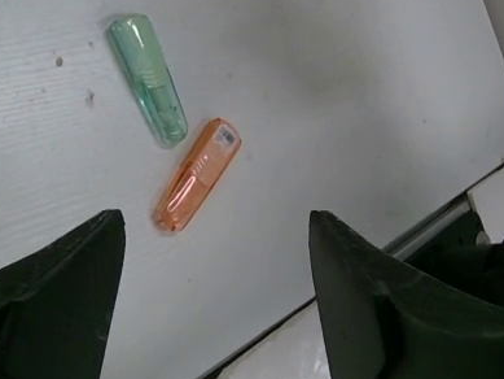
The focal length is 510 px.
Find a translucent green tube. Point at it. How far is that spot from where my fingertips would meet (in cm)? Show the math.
Where the fingertips would meet: pixel (213, 221), depth ≈ 14.9 cm
Translucent green tube: pixel (132, 35), depth ≈ 31.6 cm
Ahead = object depth − fingertip depth = 31.6 − 14.9 = 16.7 cm
Right of the fingertips ≈ -5.7 cm
Down from the fingertips ≈ -9.7 cm
Total distance = √(ahead² + right² + down²) = √(16.7² + (-5.7)² + (-9.7)²) = 20.1 cm
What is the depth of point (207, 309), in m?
0.32
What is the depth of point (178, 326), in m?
0.31
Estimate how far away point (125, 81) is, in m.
0.32
